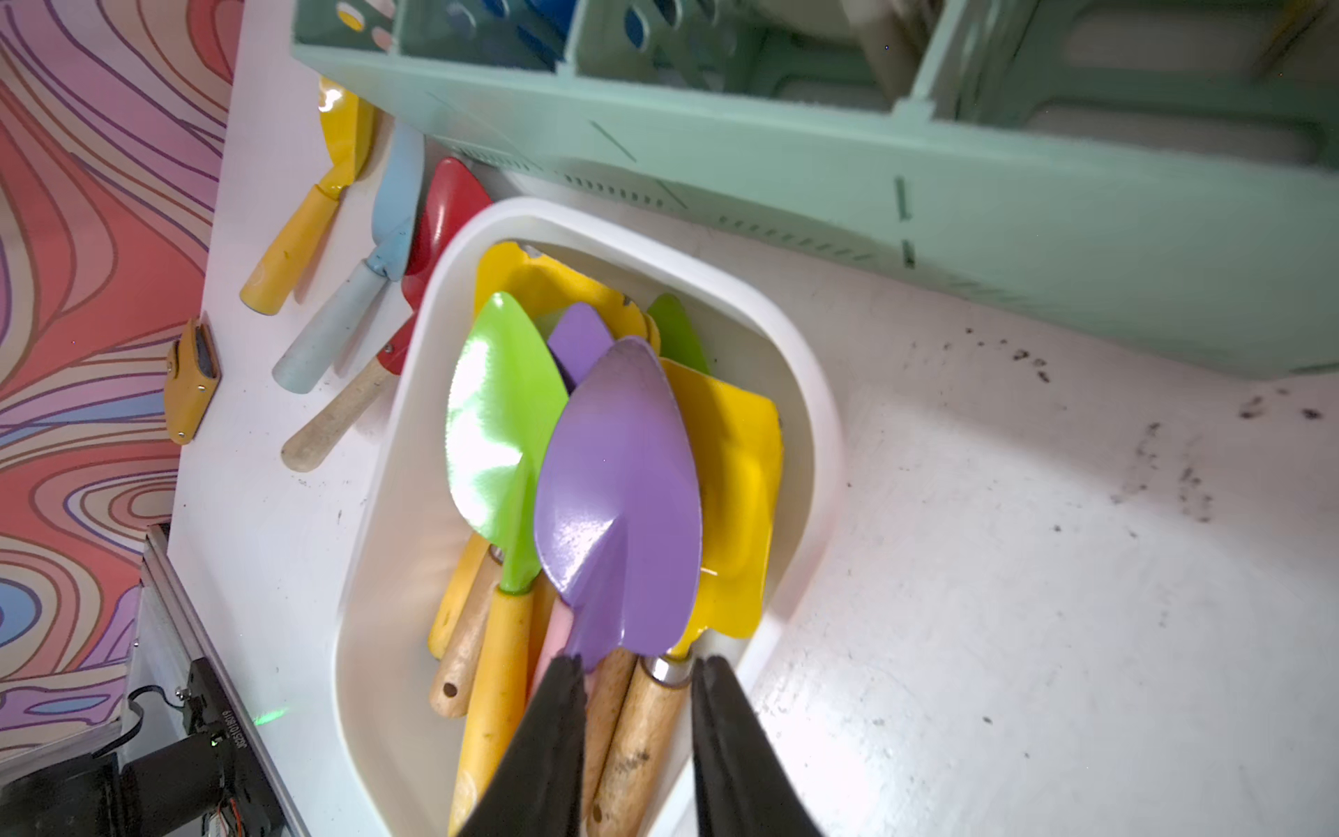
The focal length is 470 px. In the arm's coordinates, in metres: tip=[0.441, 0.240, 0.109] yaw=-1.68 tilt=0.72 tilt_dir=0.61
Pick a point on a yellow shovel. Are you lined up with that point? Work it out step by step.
Yellow shovel: pixel (346, 114)
Spot straight below the gripper: (755, 592)
Offset right in the image ≈ -0.275 m
Offset up in the image ≈ 0.250 m
Image right, in the arm's axes = (cos(yaw), sin(yaw)) = (cos(-1.68), sin(-1.68)) = (-0.109, -0.994)
Image up, in the arm's axes = (-sin(yaw), cos(yaw)) = (0.994, -0.109)
Move = offset right × image right + offset up × image up = -0.275 × (-0.109, -0.994) + 0.250 × (0.994, -0.109) = (0.278, 0.246) m
Goal = tip + move = (0.441, 0.240) + (0.278, 0.246) = (0.719, 0.486) m
Distance to move = √(0.278² + 0.246²) = 0.371 m
Lined up (within 0.02 m)? 0.371 ≥ 0.02, so no
